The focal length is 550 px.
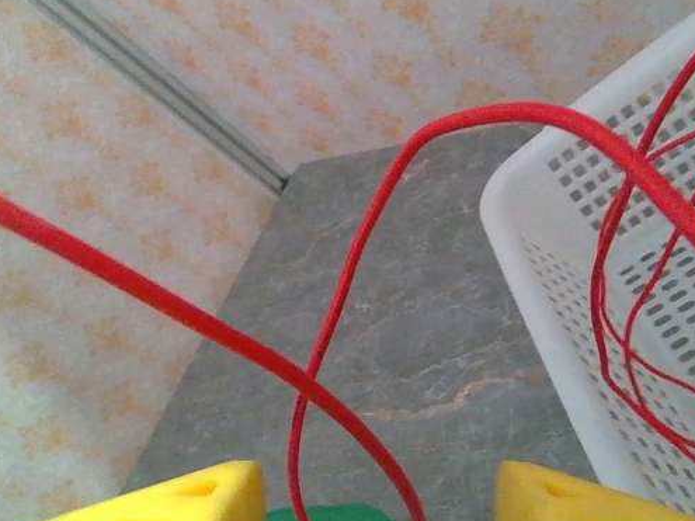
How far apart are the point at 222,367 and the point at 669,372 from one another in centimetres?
51.1

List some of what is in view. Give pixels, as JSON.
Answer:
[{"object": "cables", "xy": [347, 287]}]

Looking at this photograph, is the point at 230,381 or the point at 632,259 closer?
the point at 632,259

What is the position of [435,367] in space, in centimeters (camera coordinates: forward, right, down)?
(44.4, 7.3, 8.7)

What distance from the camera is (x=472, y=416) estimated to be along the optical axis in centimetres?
39.4

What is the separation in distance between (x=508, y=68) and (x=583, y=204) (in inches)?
7.44

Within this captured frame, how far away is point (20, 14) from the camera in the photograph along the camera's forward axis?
2.267ft

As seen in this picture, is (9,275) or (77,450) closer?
(9,275)

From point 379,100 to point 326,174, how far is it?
0.17 m

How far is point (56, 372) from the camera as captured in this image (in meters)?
0.72

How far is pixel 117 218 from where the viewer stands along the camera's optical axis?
2.504ft

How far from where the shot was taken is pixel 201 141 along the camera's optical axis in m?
0.83

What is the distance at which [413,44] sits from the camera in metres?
0.52

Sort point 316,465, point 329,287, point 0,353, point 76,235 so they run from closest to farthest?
point 316,465 < point 329,287 < point 0,353 < point 76,235

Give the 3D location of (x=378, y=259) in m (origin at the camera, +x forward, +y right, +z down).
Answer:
(0.578, 0.033, -0.001)

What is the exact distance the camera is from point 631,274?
0.36 meters

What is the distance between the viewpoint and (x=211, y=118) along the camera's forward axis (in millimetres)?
813

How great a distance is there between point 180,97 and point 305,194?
0.724 feet
